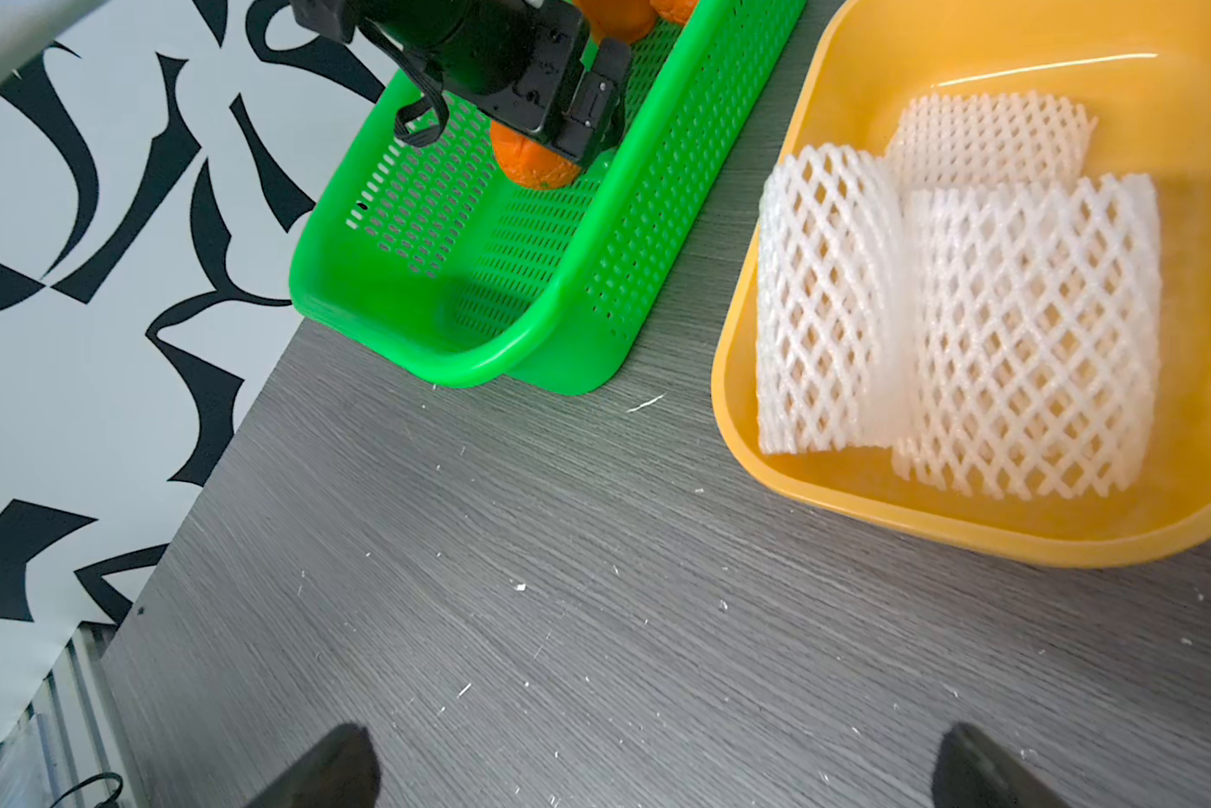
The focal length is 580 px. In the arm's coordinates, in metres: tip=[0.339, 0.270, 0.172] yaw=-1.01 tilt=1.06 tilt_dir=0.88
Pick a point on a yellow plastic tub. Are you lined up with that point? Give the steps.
Yellow plastic tub: pixel (1148, 5)
Where the gripper would land if lowered vertically: (872, 765)
Gap right in the image ≈ 0.160 m
Gap up in the image ≈ 0.256 m
Image right, in the arm's axes = (cos(yaw), sin(yaw)) = (cos(-1.01), sin(-1.01)) = (0.532, -0.847)
Image up, in the arm's axes = (-sin(yaw), cos(yaw)) = (0.847, 0.532)
Move = gap right · image right + gap up · image up = 0.160 · (0.532, -0.847) + 0.256 · (0.847, 0.532) = (0.302, 0.001) m
Goal = tip + move = (0.339, 0.270) + (0.302, 0.001) = (0.641, 0.271) m
Distance to move = √(0.302² + 0.001²) = 0.302 m
Lined up (within 0.02 m)? 0.302 ≥ 0.02, so no
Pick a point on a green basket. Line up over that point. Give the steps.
Green basket: pixel (477, 276)
Where the gripper would land if lowered vertically: (872, 765)
Gap right in the image ≈ -0.240 m
Gap up in the image ≈ 0.299 m
Image right, in the arm's axes = (cos(yaw), sin(yaw)) = (cos(-1.01), sin(-1.01)) = (0.532, -0.847)
Image up, in the arm's axes = (-sin(yaw), cos(yaw)) = (0.847, 0.532)
Move = gap right · image right + gap up · image up = -0.240 · (0.532, -0.847) + 0.299 · (0.847, 0.532) = (0.126, 0.362) m
Goal = tip + move = (0.339, 0.270) + (0.126, 0.362) = (0.465, 0.632) m
Distance to move = √(0.126² + 0.362²) = 0.383 m
Lined up already (within 0.02 m)? 0.383 ≥ 0.02, so no
